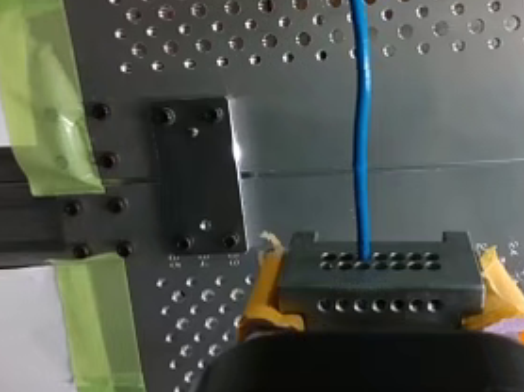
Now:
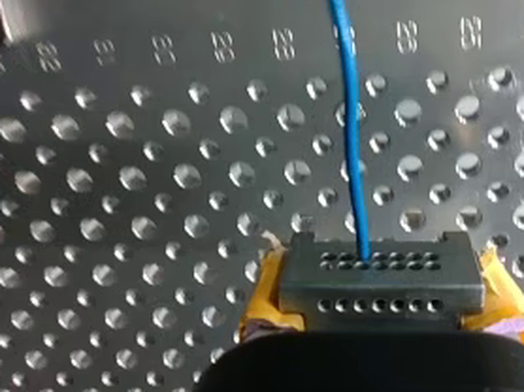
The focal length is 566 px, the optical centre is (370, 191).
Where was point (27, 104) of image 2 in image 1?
[248, 281]
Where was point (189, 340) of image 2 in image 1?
out of view
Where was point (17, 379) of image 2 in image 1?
out of view
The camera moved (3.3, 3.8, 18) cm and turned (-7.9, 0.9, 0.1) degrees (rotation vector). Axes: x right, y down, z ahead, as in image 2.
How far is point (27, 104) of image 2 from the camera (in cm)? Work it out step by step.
Match in image 1: (248, 281)
Lens distortion: small
Without the rotation = (248, 281) rotated by (7.9, -0.9, -0.1) degrees = (240, 203)
Disparity in x = 240 - 27 = 213 px
Pixels from centre = 240 - 370 = -130 px
Depth = (focal length * move right - pixels from centre * move ahead) / disparity = (566 * 3.3 - (-130) * 18) / 213 = (1867.8 - (-2340)) / 213 = 4207.8 / 213 = 19.8 cm
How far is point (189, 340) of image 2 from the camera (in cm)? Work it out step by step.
Match in image 1: out of view, so can't triangulate
Depth by eye: about 23.3 cm
